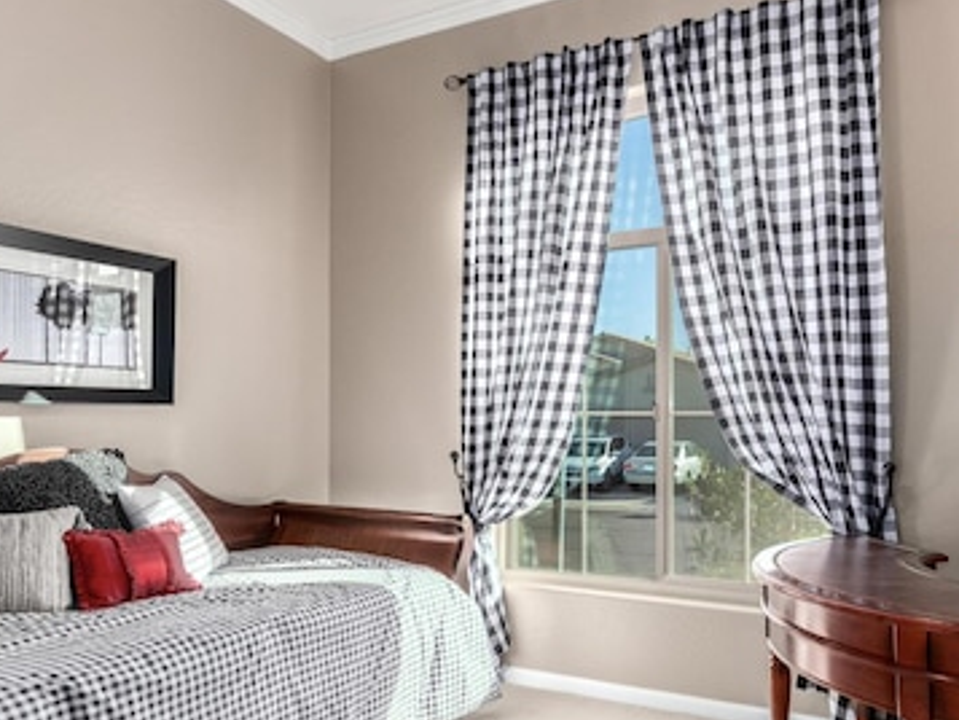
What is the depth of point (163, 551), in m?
2.551
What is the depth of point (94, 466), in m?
2.789
